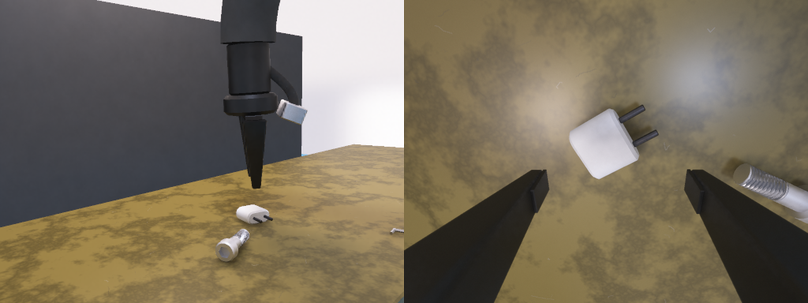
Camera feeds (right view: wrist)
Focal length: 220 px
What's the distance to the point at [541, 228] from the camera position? Approximately 19.5 cm.
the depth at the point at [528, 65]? 14.6 cm.
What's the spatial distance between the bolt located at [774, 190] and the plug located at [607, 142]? About 11.4 cm, straight-line.
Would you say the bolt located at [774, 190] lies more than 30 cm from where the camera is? no
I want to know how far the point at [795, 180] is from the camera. I'd say 16.0 cm.
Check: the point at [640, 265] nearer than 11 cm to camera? no
